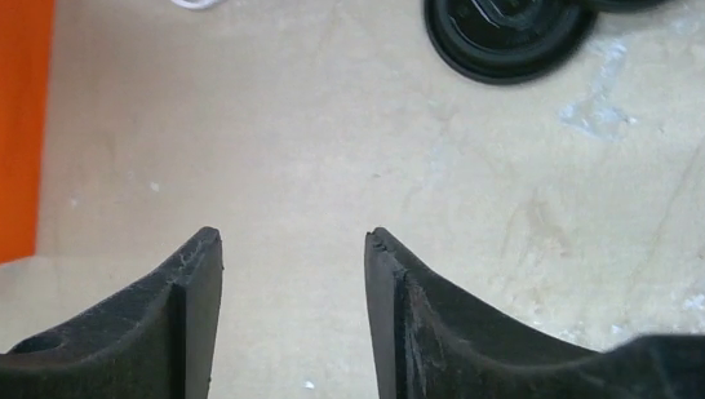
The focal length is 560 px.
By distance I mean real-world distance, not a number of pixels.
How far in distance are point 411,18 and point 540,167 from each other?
10.8 centimetres

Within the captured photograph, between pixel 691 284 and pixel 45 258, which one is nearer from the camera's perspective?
pixel 691 284

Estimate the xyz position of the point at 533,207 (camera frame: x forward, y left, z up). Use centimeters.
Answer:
(31.3, -9.7, -0.4)

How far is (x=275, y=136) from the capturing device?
347 millimetres

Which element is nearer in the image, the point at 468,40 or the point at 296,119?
the point at 468,40

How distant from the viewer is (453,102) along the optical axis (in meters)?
0.318

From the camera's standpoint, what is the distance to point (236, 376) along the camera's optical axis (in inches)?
14.58

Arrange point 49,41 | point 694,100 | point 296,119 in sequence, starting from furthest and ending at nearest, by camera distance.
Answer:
point 49,41, point 296,119, point 694,100

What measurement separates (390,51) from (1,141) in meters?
0.263

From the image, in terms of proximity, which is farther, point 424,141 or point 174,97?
point 174,97

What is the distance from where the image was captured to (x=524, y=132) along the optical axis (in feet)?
1.018

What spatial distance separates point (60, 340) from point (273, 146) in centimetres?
27.9

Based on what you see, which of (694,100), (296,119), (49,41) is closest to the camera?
(694,100)

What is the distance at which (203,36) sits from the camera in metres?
0.352

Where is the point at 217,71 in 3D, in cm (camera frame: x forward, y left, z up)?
(35.2, 8.7, 8.2)

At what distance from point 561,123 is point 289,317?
0.640 ft

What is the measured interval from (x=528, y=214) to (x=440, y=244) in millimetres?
50

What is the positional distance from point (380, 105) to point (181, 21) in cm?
14.5

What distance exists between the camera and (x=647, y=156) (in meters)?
0.297

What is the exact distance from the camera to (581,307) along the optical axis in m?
0.312

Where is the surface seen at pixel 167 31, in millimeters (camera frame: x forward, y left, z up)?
(359, 123, 111)

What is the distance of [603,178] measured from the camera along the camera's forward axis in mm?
303

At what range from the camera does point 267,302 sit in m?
0.359
